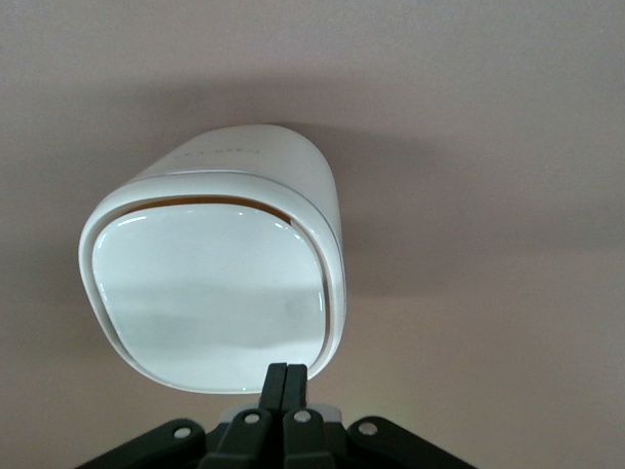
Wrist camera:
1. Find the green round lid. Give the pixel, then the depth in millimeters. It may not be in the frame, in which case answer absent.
absent
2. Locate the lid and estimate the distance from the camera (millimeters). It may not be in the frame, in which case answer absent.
x=214, y=302, 200 mm
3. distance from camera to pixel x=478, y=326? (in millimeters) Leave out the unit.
369
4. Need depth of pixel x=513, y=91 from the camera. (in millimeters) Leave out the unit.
270
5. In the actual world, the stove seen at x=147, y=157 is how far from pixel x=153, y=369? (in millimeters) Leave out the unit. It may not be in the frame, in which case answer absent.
absent
